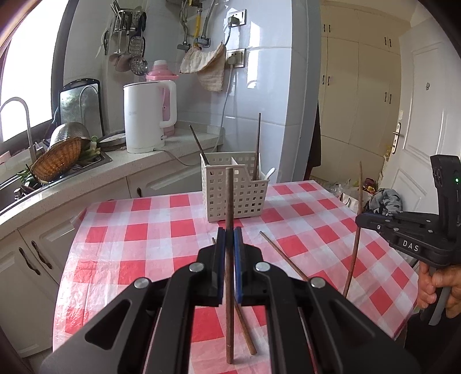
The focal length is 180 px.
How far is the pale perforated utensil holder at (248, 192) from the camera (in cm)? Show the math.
Actual span ≈ 16.1 cm
Edges: (233, 152), (237, 218)
Apparent span = √((237 − 233)² + (218 − 152)²) = 66 px
Depth = focal length × actual span ÷ apparent span = 180 × 16.1 ÷ 66 = 43.9 cm
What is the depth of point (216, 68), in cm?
60.5
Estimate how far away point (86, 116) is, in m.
0.658
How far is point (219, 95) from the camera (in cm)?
71.6
